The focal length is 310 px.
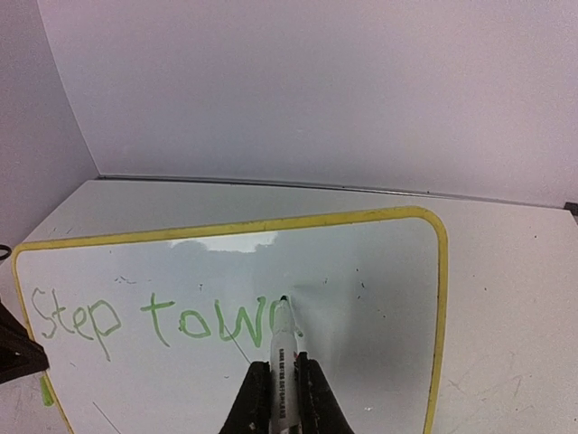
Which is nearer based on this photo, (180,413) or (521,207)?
(180,413)

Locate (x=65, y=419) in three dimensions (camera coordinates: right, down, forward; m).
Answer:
(-0.187, 0.177, 0.184)

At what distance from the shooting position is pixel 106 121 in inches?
26.07

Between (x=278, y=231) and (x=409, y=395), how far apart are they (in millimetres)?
132

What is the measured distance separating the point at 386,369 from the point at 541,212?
1.460 ft

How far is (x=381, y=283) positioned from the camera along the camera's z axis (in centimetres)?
15.5

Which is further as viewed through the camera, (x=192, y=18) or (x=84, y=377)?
(x=192, y=18)

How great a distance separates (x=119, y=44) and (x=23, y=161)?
0.37 meters

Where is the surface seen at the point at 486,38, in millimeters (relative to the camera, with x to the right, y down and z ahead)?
(285, -247, 319)

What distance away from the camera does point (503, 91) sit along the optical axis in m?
0.36

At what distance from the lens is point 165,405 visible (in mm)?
174

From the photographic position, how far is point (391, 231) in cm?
15.3

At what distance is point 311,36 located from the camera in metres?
0.41

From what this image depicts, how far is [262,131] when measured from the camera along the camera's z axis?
550 mm

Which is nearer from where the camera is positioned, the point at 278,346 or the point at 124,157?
the point at 278,346

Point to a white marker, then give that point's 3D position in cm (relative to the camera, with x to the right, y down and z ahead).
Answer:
(284, 348), at (0.1, 4.6, 10.1)

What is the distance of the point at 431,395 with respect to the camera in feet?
0.53

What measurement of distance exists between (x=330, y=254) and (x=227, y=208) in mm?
395
